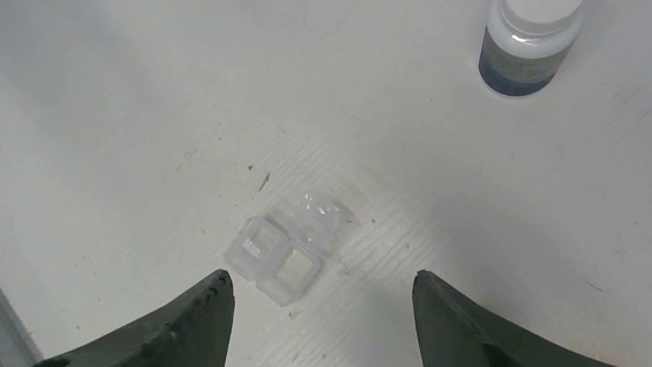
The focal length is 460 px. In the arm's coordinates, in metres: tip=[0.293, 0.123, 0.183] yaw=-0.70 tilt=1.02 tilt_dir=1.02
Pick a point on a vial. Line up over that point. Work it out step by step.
Vial: pixel (535, 14)
Where the gripper would land: (385, 280)
Offset right in the picture ≈ 0.085 m
Offset up in the picture ≈ 0.128 m
Picture right, in the arm's axes = (cos(yaw), sin(yaw)) = (cos(-0.70), sin(-0.70)) = (0.765, -0.644)
Picture up, in the arm's axes = (-sin(yaw), cos(yaw)) = (0.644, 0.765)
Move = offset right × picture right + offset up × picture up = 0.085 × (0.765, -0.644) + 0.128 × (0.644, 0.765) = (0.147, 0.043) m
Target = tip + move = (0.293, 0.123) + (0.147, 0.043) = (0.440, 0.166) m
Distance to move = √(0.147² + 0.043²) = 0.153 m
Lined up before moving (within 0.02 m)? 0.153 ≥ 0.02, so no
